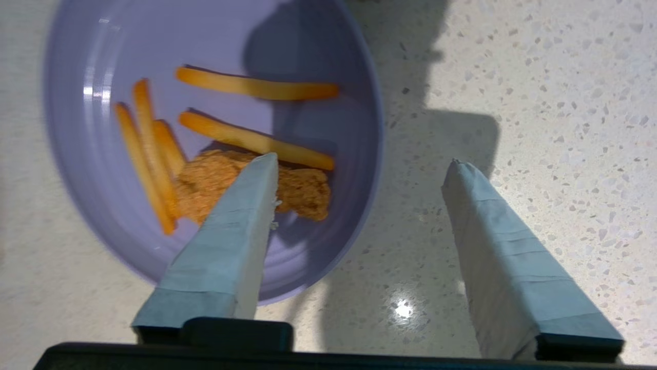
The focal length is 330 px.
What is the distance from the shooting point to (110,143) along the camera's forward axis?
0.209 m

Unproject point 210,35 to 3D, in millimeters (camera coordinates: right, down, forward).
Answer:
(-66, -83, 181)

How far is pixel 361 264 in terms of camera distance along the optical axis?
20.1 centimetres

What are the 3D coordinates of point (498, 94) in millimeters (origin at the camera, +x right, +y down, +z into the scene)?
(84, -46, 164)

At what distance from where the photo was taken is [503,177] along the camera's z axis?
0.173 metres

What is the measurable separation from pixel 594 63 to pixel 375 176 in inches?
4.53

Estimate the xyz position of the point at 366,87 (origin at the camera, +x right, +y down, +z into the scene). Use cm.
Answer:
(1.8, -4.9, 16.3)

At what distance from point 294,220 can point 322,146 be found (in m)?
0.046

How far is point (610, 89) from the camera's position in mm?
155

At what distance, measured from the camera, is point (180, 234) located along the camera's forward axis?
0.712ft

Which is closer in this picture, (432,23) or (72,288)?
(432,23)

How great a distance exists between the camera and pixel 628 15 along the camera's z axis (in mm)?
147

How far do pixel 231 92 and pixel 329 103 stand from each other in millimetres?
55

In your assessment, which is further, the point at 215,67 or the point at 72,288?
the point at 72,288

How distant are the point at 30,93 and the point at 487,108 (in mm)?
283

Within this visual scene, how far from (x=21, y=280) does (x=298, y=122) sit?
265 millimetres

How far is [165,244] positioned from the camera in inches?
8.60

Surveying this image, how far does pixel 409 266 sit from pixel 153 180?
16.6cm

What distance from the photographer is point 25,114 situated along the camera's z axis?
0.728 feet

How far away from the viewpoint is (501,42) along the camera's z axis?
0.517ft
